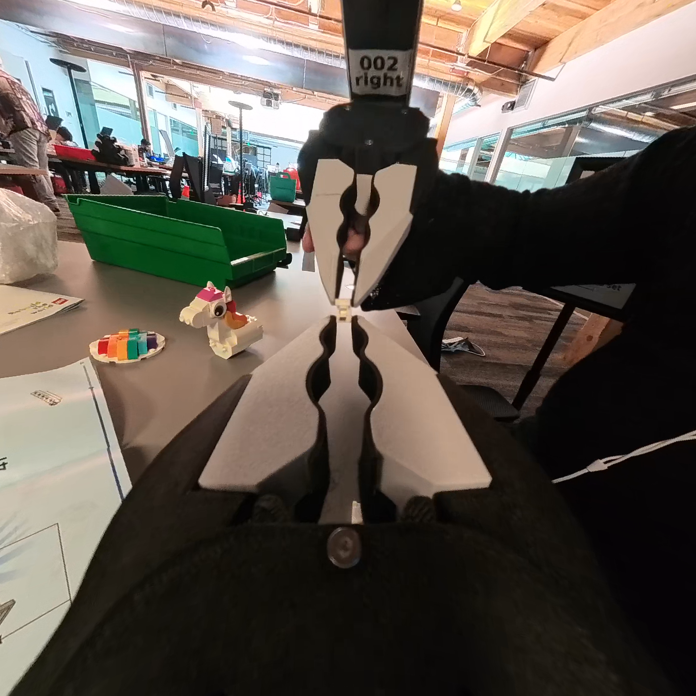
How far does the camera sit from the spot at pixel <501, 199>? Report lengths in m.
approx. 0.325 m
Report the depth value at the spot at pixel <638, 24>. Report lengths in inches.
approx. 126.3 in
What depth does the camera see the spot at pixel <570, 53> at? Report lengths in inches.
approx. 155.1 in
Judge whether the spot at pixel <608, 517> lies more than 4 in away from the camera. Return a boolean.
true
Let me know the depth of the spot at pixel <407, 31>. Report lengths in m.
approx. 0.164 m
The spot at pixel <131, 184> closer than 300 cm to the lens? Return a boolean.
false
